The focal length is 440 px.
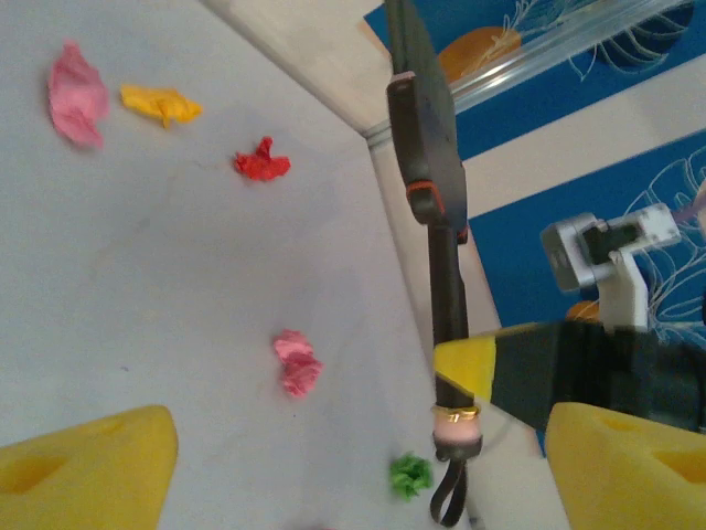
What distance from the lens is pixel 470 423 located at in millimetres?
249

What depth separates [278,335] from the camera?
0.421 m

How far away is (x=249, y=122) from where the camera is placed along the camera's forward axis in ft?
1.657

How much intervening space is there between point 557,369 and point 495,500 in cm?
60.3

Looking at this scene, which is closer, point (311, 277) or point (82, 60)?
point (82, 60)

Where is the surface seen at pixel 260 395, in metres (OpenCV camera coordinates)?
(-0.080, 0.113, 0.372)

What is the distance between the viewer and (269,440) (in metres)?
0.363

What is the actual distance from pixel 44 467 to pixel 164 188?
0.323m

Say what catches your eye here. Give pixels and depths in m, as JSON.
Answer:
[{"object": "orange scrap", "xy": [160, 105], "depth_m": 0.356}, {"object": "red scrap", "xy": [261, 163], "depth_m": 0.467}, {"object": "green scrap", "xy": [410, 475], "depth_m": 0.507}]

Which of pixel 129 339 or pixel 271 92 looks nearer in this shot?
pixel 129 339

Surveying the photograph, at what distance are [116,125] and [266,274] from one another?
18.3 centimetres

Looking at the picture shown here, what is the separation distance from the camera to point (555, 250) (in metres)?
0.267

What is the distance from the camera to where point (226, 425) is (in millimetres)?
329

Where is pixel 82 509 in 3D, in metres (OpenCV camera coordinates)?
(-0.039, 0.036, 0.062)

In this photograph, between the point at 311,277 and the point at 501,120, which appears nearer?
the point at 311,277

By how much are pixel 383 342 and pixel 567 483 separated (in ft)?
1.774

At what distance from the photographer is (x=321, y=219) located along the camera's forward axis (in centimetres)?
57.9

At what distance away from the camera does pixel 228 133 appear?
1.511ft
